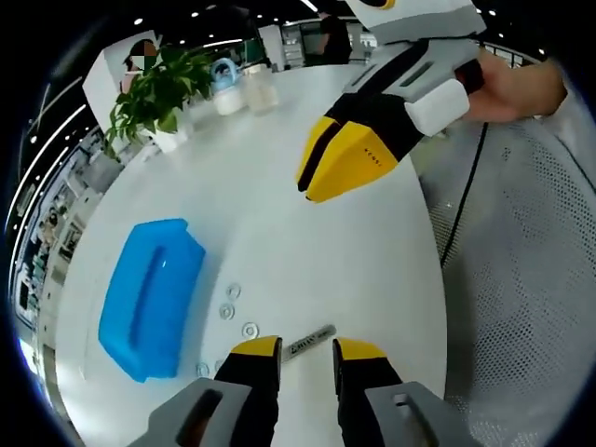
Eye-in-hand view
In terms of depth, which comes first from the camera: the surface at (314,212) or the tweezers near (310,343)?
tweezers near (310,343)
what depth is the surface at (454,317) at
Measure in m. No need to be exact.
0.13
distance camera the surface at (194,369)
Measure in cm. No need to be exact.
14
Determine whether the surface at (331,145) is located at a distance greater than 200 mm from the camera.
no
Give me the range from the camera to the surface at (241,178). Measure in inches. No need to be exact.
11
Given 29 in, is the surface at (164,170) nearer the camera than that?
yes
